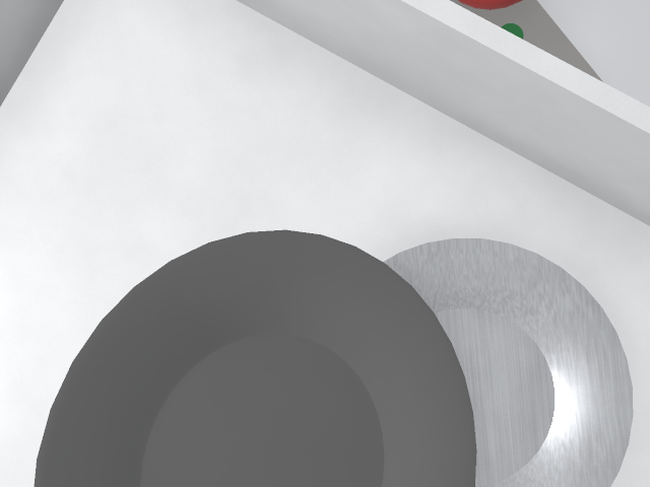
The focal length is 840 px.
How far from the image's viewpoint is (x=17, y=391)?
42.2cm

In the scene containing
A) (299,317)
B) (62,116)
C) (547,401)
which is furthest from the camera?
(62,116)

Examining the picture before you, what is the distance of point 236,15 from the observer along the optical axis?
43.2 cm

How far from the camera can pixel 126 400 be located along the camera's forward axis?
322mm

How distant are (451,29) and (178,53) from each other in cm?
17.4

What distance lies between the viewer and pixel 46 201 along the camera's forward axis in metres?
0.429

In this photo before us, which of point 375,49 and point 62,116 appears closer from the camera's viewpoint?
point 375,49

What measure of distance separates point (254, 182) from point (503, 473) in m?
0.188

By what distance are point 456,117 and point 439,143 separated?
0.052 ft

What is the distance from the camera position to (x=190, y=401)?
0.343 metres

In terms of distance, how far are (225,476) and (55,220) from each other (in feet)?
0.543

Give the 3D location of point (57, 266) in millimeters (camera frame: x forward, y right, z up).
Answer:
(426, -136, -12)

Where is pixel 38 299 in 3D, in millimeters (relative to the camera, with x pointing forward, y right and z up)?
(425, -146, -29)

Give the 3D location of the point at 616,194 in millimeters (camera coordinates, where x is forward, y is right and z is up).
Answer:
(393, 137, 23)

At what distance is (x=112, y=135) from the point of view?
43.0cm

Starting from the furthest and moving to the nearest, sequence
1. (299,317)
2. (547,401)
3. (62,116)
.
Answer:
(62,116)
(547,401)
(299,317)

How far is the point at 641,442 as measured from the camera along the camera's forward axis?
0.406 metres

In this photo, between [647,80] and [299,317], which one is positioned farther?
[647,80]

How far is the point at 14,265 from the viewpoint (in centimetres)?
42.7

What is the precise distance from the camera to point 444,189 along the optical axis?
16.53 inches

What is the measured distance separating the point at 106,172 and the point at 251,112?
0.081 m

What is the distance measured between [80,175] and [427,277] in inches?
7.22
